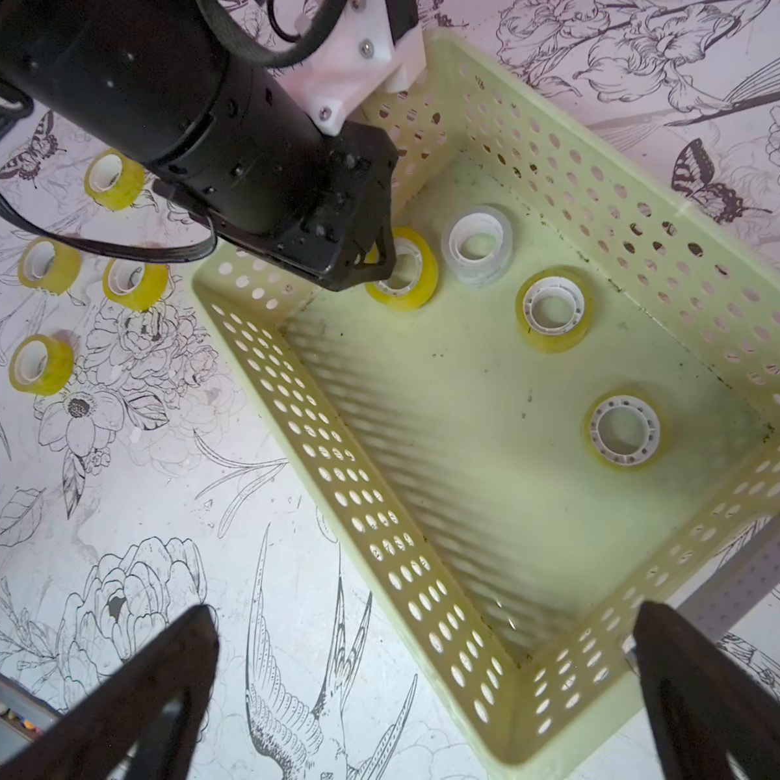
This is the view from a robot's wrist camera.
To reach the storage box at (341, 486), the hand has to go left.
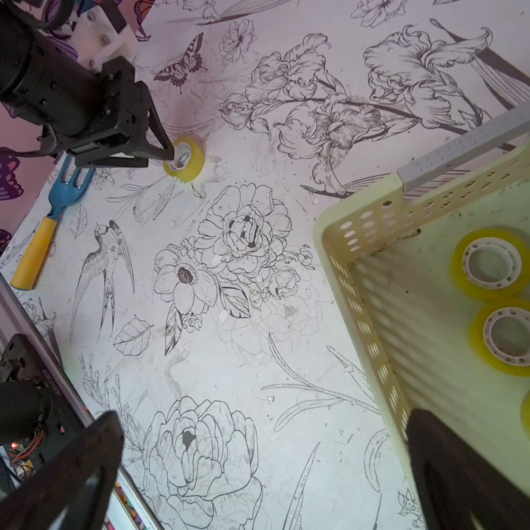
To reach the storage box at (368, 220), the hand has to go right.
